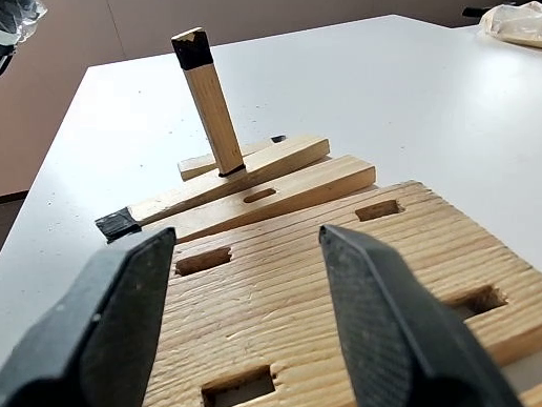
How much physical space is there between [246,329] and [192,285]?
0.147ft

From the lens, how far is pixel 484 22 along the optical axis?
64.9 cm

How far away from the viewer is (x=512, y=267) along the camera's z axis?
18.2cm

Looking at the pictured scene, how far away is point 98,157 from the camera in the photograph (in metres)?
0.395

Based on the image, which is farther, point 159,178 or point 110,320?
point 159,178

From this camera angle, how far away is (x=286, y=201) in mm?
244

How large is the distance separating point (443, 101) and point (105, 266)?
0.468 m

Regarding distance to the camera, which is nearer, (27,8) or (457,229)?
(457,229)

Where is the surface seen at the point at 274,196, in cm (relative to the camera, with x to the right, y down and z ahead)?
(0.3, -0.6, 24.8)

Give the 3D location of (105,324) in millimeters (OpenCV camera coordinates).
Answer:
(-31, 23, 59)

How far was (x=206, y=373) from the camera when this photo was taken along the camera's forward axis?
14.6cm

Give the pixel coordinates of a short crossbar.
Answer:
[210, 103]

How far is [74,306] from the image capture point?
5.9cm

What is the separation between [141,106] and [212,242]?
1.299 feet

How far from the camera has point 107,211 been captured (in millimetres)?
304

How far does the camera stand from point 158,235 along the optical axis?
8.9 centimetres

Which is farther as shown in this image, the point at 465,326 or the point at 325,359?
the point at 325,359

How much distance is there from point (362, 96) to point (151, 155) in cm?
30.2
